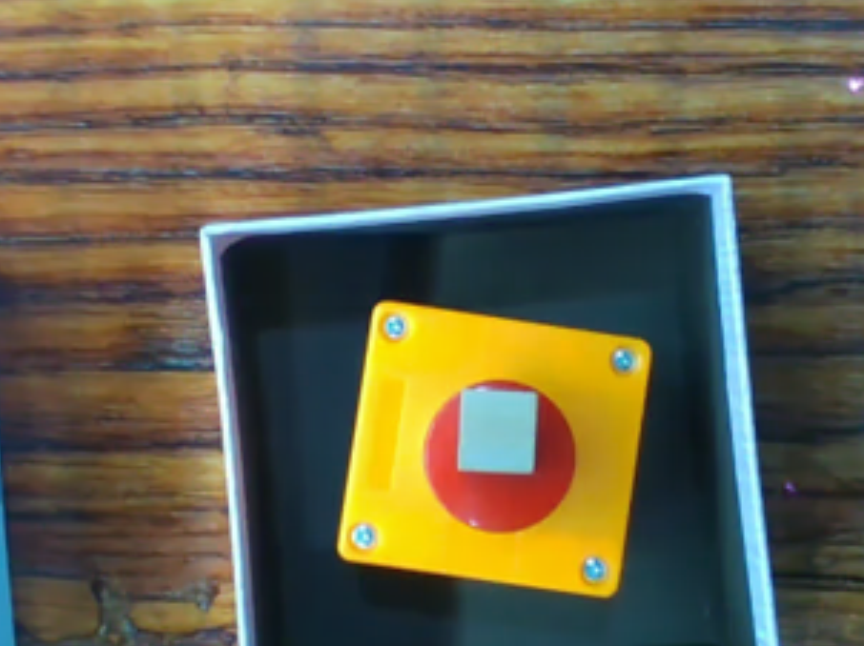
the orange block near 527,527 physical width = 0.077 metres
